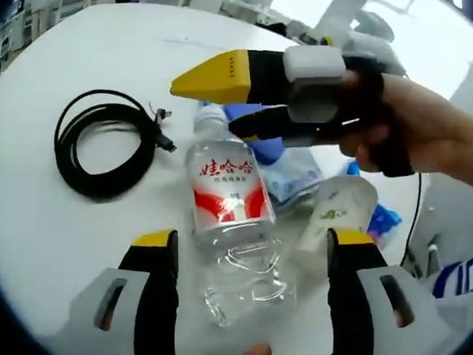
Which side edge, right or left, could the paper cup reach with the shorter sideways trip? right
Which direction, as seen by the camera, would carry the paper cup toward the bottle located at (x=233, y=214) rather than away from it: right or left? left
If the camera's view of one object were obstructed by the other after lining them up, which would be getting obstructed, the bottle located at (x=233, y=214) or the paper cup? the paper cup
